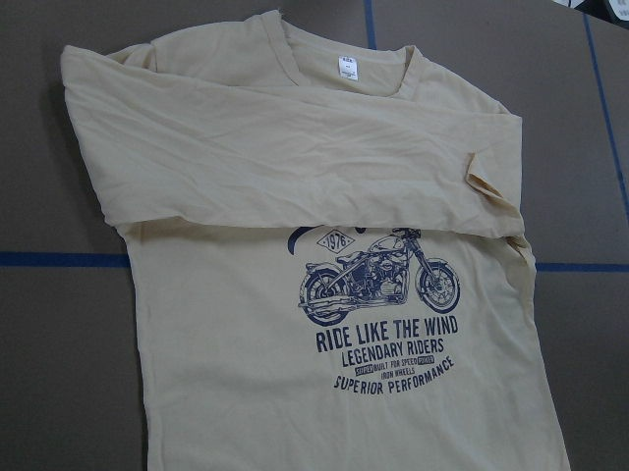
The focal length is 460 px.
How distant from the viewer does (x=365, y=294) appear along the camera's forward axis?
1.364ft

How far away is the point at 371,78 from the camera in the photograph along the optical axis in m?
0.484

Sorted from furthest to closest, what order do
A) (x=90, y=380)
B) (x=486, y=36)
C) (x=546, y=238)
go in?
(x=486, y=36) → (x=546, y=238) → (x=90, y=380)

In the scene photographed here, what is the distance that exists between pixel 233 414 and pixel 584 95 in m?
0.637

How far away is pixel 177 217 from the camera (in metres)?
0.360

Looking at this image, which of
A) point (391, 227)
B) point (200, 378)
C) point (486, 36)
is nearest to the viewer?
point (200, 378)

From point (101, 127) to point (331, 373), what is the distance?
26.8cm

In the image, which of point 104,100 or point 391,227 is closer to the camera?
point 104,100

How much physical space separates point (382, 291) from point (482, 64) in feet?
1.102

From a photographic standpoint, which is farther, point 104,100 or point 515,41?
point 515,41

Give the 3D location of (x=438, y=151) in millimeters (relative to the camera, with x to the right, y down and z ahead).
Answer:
(135, -95, 499)

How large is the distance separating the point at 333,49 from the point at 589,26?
482mm

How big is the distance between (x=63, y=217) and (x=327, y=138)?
0.238 meters

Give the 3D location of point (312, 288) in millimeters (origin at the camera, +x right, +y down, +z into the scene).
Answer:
(-3, 44, 393)

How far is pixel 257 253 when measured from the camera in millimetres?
380

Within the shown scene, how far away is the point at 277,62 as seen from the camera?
17.19 inches

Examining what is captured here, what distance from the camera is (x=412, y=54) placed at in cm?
51.5

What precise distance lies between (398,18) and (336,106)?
6.20 inches

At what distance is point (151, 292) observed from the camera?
33.7 cm

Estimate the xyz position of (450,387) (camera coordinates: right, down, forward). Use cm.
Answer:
(12.8, 14.1, 43.1)

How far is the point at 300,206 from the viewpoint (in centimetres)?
40.4

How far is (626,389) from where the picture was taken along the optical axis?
1.777 feet
